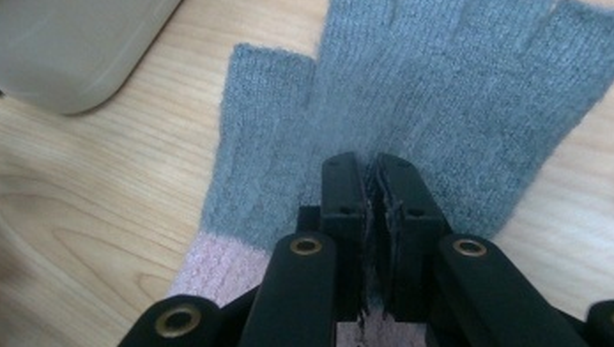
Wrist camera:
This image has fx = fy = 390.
Input: I want to know how far the grey plastic bin at <59, 18> is from the camera. Answer in inches.
Output: Roughly 6.1 inches
Input: Figure out whether the point at <7, 71> or the point at <406, 266> is nearer the camera.
Output: The point at <406, 266>
Input: Say how far the grey plastic bin at <59, 18> is from the point at <448, 193>. Answer in inches.
Output: Roughly 6.3 inches
